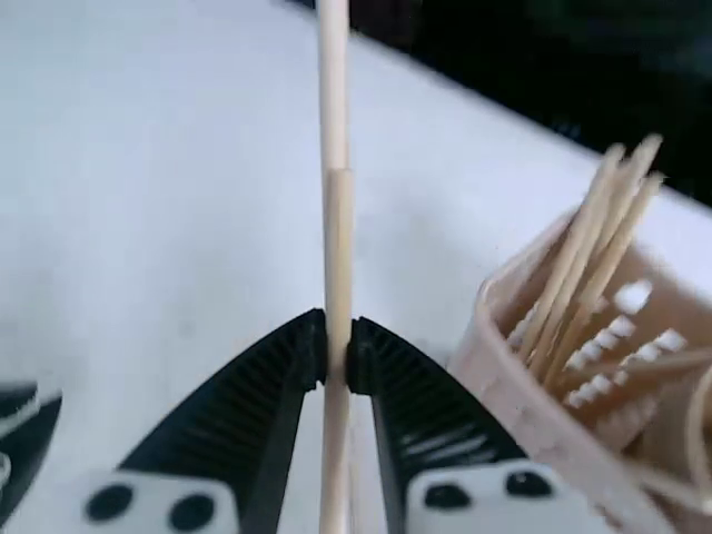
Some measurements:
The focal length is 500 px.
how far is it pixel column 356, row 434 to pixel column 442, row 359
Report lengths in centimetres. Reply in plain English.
Measured in 3D, the distance from pixel column 356, row 434 to pixel column 442, row 359 is 7.5cm.
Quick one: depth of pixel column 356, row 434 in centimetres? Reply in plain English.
The distance between the lens and pixel column 356, row 434 is 31.6cm.
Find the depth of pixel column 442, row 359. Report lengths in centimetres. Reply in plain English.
In camera coordinates, pixel column 442, row 359 has a depth of 33.9cm.
